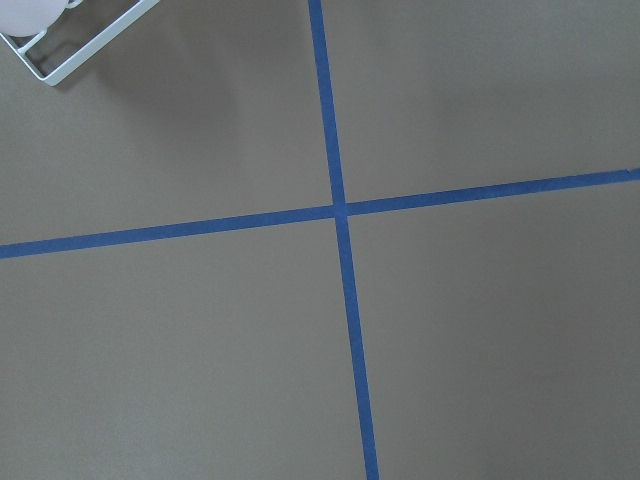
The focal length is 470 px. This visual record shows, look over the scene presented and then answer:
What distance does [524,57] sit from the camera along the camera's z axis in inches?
14.43

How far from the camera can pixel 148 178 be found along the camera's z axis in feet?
1.176

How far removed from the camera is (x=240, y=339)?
0.365m

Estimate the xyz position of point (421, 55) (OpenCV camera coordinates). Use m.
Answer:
(0.079, -0.146, 0.363)

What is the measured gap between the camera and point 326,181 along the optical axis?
36.4cm

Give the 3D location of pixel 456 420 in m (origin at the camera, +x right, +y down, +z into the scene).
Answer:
(0.109, 0.143, 0.374)

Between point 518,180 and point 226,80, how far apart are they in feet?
0.794

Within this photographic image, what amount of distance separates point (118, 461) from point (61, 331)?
112mm

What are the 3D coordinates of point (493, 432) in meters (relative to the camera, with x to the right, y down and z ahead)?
(0.140, 0.153, 0.375)

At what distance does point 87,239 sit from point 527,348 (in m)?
0.357

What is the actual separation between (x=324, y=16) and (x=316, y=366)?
0.896 feet

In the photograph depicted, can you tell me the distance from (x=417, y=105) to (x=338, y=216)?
0.350 ft

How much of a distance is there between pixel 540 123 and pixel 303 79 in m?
0.190

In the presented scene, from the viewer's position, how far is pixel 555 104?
36.9 centimetres

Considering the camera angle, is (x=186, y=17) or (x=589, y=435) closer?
(x=186, y=17)

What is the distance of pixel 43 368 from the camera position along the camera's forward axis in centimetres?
36.0

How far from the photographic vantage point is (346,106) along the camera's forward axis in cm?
36.2

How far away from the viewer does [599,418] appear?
0.378 m

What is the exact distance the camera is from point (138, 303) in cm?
36.1
